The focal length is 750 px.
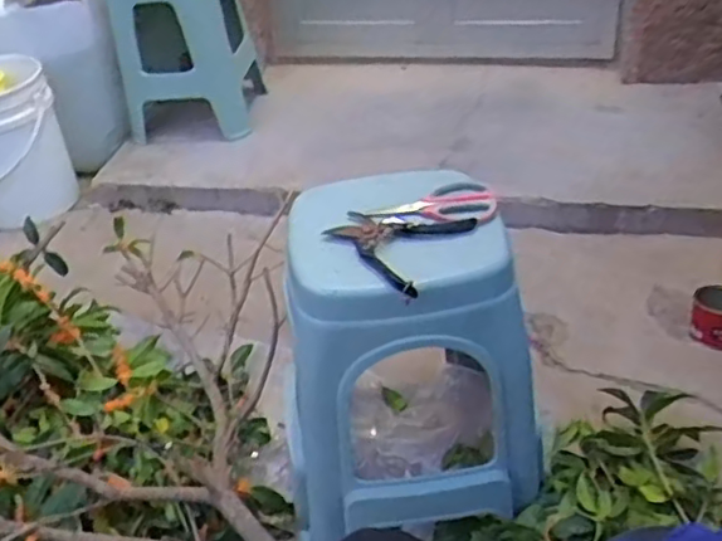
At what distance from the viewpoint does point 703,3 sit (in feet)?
6.806

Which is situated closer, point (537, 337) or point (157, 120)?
point (537, 337)

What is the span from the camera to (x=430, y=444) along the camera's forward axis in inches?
50.25

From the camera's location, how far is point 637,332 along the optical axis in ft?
4.852

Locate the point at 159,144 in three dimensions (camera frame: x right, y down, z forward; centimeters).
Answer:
(-61.5, -38.5, 229.5)

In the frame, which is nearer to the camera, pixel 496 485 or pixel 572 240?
pixel 496 485

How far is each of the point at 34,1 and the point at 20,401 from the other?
1.382 meters

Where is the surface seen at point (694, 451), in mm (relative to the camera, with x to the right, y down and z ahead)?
(545, 295, 1230)

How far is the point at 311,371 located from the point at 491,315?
0.783 feet

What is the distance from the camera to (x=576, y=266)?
1.659 meters

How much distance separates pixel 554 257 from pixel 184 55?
1.302m

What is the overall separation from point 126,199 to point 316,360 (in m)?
1.377

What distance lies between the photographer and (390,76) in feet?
8.637

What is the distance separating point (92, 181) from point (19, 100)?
0.388 metres

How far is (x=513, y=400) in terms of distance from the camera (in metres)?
1.008

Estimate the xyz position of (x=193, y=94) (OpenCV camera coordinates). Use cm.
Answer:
(-48.8, -51.0, 218.9)

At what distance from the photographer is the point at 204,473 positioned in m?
1.100

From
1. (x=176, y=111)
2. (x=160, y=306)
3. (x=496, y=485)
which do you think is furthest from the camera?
(x=176, y=111)

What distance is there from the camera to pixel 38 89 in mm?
1983

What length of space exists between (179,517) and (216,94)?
1406 millimetres

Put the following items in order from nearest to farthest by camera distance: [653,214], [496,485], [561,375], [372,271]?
[372,271] < [496,485] < [561,375] < [653,214]

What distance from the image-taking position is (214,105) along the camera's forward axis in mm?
2211

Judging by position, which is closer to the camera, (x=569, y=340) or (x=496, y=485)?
(x=496, y=485)
